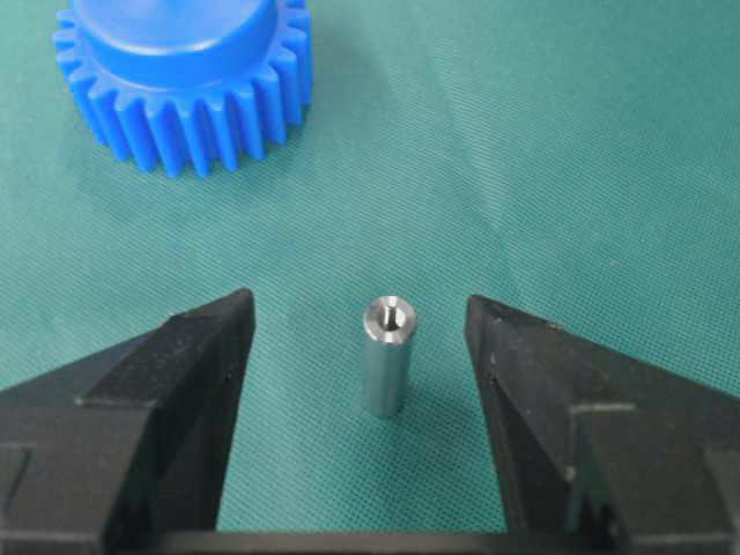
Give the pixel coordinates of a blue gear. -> (184, 80)
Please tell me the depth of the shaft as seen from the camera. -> I'd estimate 165 millimeters.
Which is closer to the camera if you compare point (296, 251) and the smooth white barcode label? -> I can't spot any smooth white barcode label.
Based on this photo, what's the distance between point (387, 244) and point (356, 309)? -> The distance is about 24 millimeters.
